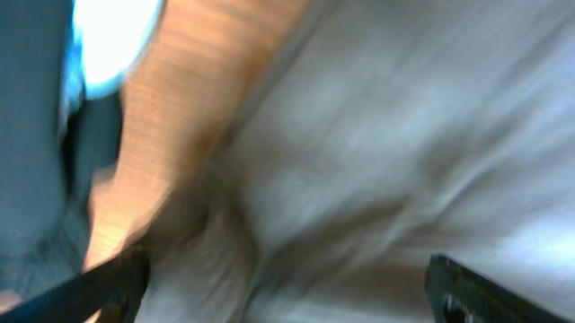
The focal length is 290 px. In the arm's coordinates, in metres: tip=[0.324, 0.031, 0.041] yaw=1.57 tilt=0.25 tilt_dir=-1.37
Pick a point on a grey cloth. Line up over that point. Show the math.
Grey cloth: pixel (393, 157)
Going straight down, the gripper lands at: (313, 184)
Error right in the picture ≈ 0.033 m
Error up in the picture ≈ 0.019 m
Picture right, in the arm's axes = (cos(yaw), sin(yaw)) = (cos(1.57), sin(1.57)) = (0.001, 1.000)
Picture up, in the arm's axes = (-sin(yaw), cos(yaw)) = (-1.000, 0.001)
Move = error right × picture right + error up × picture up = 0.033 × (0.001, 1.000) + 0.019 × (-1.000, 0.001) = (-0.019, 0.033) m
Goal = tip + move = (0.324, 0.031) + (-0.019, 0.033) = (0.305, 0.064) m
Length of the move = √((-0.019)² + 0.033²) = 0.038 m
Lined up before the move (within 0.02 m)? 0.038 ≥ 0.02, so no
